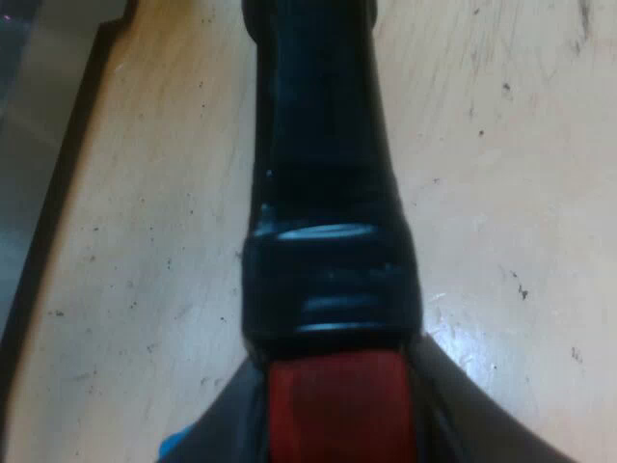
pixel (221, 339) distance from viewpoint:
0.21m.
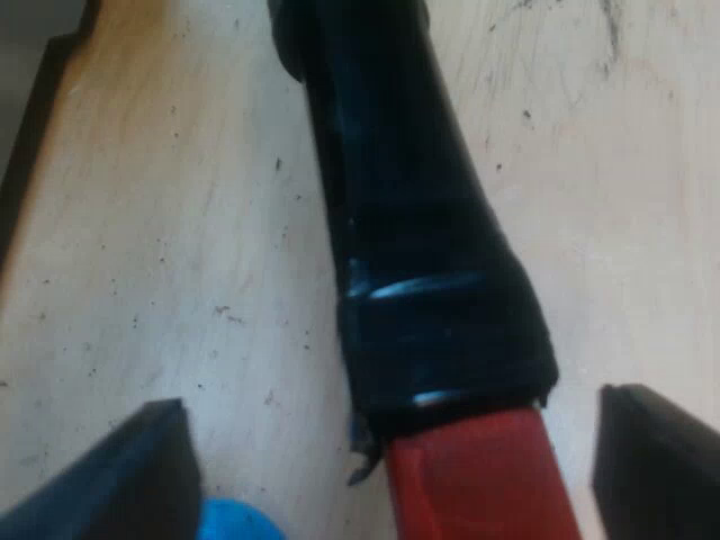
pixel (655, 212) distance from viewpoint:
0.22m.
